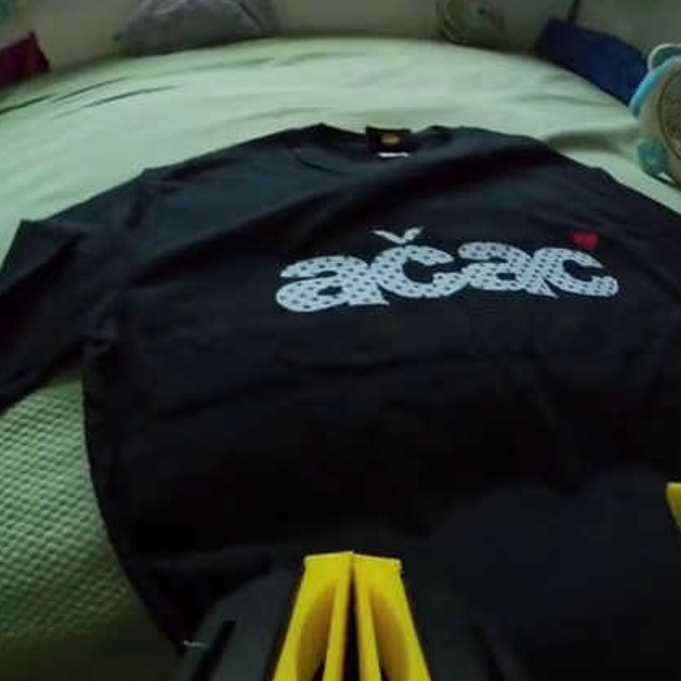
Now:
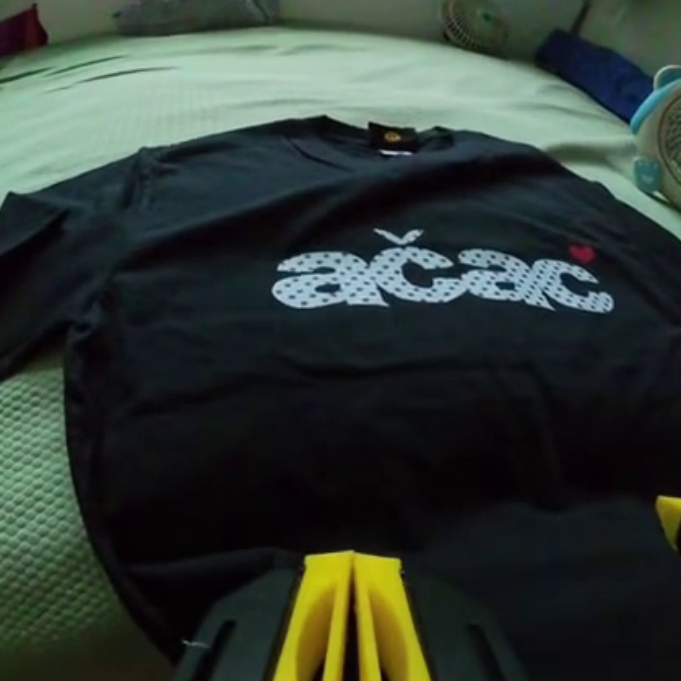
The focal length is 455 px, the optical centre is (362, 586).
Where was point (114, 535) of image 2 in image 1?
[134, 534]
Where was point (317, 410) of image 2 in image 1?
[322, 408]
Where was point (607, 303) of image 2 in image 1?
[611, 286]
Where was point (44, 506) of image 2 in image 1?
[68, 509]
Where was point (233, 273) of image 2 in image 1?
[238, 283]
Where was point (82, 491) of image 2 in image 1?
[101, 495]
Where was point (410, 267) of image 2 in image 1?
[410, 265]
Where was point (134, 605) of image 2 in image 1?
[153, 599]
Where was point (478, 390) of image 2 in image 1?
[480, 380]
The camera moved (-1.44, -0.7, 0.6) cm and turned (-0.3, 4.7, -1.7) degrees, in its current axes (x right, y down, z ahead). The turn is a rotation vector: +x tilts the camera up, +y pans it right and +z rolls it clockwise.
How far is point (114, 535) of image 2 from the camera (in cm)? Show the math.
In image 1: (134, 534)
Lens distortion: too large to triangulate
Depth: about 20.0 cm
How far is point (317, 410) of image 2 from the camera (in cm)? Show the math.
In image 1: (322, 408)
Lens distortion: too large to triangulate
Depth: about 22.1 cm
